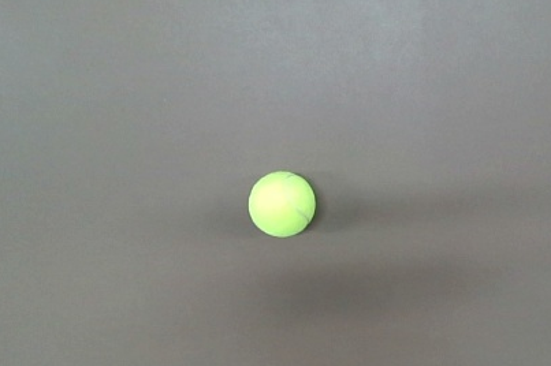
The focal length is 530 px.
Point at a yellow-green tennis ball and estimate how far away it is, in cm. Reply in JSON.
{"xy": [282, 195], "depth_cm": 50.5}
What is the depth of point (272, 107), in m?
0.532
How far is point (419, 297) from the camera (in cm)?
56.6
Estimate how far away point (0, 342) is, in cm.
59.7
